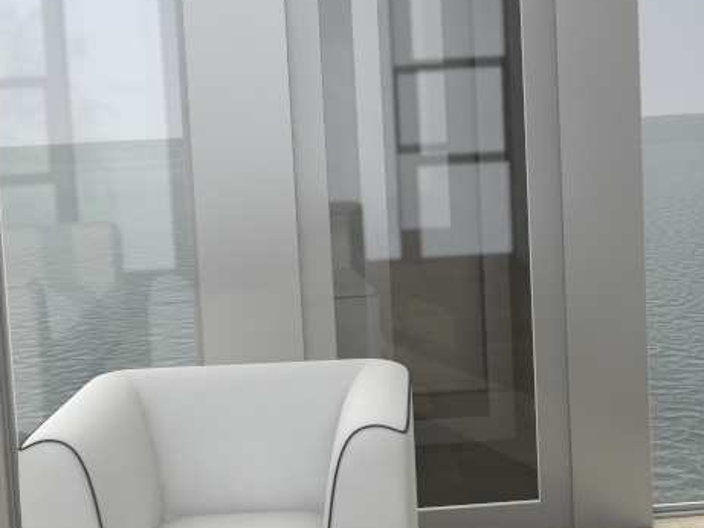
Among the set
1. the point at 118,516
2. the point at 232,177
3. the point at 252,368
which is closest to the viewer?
the point at 118,516

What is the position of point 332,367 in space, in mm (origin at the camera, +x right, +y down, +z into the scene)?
(-49, 258, 3422)

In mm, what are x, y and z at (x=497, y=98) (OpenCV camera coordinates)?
(437, -499, 4044)

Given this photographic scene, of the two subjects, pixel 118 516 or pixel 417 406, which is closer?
pixel 118 516

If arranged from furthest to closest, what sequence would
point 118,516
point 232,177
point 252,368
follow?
point 232,177
point 252,368
point 118,516

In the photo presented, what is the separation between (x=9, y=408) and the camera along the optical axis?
4184mm

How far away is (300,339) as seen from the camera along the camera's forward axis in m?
4.08

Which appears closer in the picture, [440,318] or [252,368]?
[252,368]

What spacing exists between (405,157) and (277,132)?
39cm

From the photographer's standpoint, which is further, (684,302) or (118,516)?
(684,302)

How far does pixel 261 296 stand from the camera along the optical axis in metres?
4.06

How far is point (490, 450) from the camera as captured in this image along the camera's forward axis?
418 cm

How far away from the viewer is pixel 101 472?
9.61 feet

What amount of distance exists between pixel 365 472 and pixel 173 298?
150cm

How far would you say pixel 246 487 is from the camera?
3.36 metres

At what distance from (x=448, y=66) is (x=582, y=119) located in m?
0.44

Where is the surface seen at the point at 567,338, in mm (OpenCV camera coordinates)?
(658, 226, 4114)

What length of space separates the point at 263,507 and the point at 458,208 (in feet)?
3.86

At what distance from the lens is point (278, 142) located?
13.1ft

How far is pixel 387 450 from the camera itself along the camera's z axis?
9.26 ft

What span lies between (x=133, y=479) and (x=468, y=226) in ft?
4.64

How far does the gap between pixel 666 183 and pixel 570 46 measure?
549mm

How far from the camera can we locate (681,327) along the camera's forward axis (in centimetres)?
424
